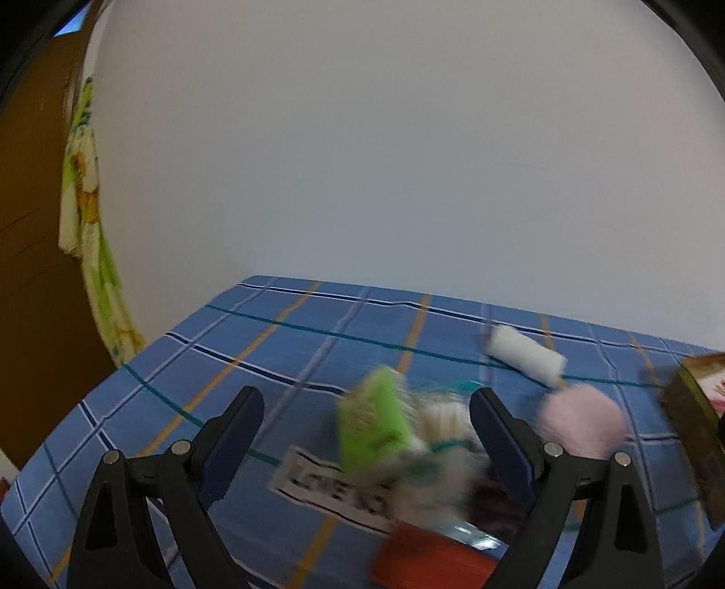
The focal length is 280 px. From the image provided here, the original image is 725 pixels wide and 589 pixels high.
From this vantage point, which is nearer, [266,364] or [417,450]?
[417,450]

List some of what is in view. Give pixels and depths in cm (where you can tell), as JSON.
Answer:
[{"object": "gold-edged box", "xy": [693, 431]}, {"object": "blue checked sheet", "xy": [281, 354], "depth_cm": 27.1}, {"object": "white wall", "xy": [385, 159], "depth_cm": 30.6}, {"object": "brown door", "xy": [32, 254]}, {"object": "pink puff", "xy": [582, 422], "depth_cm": 14.0}, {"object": "printed label", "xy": [335, 492], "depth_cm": 14.5}]

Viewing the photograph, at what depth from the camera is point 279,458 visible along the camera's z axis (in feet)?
0.548

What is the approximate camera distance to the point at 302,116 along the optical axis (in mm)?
309

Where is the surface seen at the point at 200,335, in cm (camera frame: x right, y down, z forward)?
(-20.1, 3.1, 29.9)

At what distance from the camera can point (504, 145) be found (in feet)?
0.817

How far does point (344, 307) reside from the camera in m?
0.349

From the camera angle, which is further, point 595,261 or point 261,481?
point 595,261

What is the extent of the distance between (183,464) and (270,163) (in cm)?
40.8

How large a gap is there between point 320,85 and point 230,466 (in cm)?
40.7

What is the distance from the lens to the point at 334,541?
0.116 meters

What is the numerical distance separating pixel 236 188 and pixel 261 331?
0.851 feet

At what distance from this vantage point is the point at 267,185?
376 mm

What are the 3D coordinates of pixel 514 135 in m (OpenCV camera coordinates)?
(0.170, -0.199, 0.238)

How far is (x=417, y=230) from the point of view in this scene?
336 millimetres

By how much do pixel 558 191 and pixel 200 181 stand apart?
0.567 meters

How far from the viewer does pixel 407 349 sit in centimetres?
27.4
